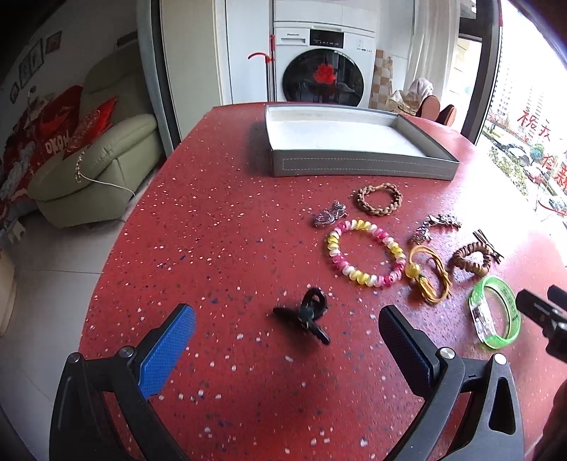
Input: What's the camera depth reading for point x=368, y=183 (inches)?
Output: 9.9
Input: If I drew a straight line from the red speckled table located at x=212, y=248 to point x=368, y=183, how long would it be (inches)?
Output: 7.7
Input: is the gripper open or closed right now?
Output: it's open, with its two fingers spread apart.
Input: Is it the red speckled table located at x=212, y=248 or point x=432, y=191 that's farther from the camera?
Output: point x=432, y=191
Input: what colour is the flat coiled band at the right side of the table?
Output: green and white
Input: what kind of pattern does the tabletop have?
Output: it's covered in small light-coloured speckles.
